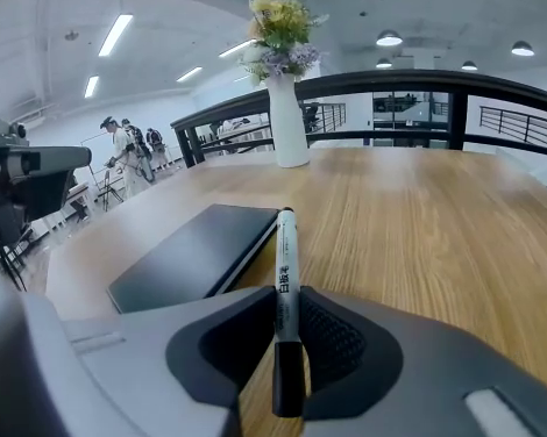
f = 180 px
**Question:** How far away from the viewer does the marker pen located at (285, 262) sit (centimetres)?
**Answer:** 11.9 cm

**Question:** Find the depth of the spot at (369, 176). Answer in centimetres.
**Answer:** 32.0 cm

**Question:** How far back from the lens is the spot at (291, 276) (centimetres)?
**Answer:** 11.4 cm

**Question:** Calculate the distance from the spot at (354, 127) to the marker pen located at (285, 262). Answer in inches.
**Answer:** 248.4 in

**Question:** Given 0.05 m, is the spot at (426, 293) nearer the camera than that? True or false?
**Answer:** False

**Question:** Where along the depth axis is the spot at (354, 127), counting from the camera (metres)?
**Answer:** 4.977 m

